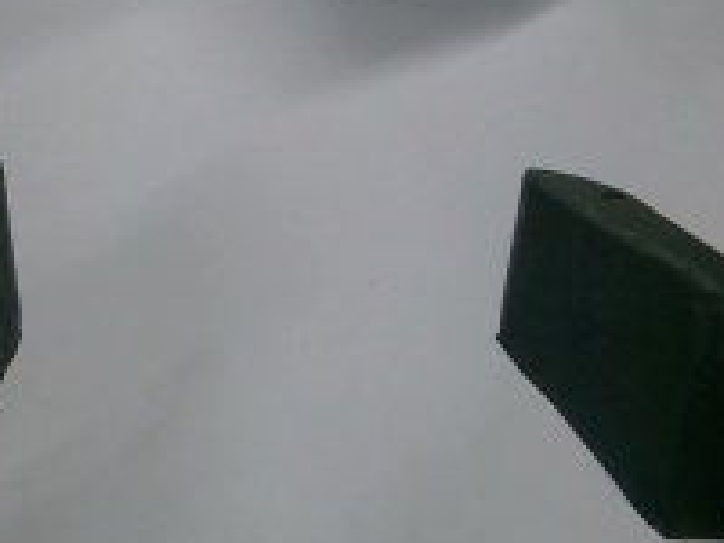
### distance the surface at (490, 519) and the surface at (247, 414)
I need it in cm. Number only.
6.0

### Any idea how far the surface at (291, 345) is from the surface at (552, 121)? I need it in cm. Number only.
12.2

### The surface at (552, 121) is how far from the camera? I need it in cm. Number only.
25.7

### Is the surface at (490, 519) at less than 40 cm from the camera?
Yep.

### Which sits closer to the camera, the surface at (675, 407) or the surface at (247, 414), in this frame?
surface at (675, 407)

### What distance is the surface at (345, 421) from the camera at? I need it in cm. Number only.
18.2

